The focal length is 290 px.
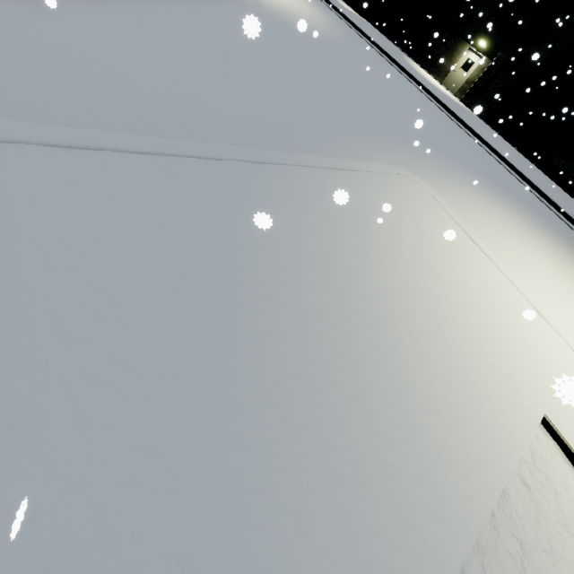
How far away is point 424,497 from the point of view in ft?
8.25

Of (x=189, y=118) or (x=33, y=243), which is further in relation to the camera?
(x=189, y=118)

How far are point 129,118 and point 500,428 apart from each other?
20.9ft

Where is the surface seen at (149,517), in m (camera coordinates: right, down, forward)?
(-0.82, 1.37, 1.71)

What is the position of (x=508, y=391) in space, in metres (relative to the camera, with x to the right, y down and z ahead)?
(2.99, 1.41, 3.87)

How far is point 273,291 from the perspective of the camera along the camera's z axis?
3.11 meters

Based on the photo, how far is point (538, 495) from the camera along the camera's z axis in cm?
326

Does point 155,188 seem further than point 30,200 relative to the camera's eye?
Yes

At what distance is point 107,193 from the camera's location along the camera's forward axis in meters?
2.91

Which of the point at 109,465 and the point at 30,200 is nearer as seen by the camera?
the point at 109,465

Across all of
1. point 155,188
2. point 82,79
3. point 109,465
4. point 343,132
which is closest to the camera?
point 109,465

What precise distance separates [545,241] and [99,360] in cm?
1331

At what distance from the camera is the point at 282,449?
223 cm

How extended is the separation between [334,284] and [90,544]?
9.86ft

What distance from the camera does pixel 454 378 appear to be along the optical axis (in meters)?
3.56

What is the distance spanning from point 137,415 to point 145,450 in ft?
0.76

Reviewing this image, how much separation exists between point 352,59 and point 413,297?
14585 mm

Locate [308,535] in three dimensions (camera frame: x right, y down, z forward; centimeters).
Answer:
(15, 173, 199)

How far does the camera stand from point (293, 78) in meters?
8.37

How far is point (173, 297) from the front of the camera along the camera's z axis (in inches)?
101

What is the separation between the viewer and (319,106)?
26.1 ft

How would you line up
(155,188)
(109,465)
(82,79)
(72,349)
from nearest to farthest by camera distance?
(109,465), (72,349), (155,188), (82,79)

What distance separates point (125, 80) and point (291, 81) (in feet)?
16.8
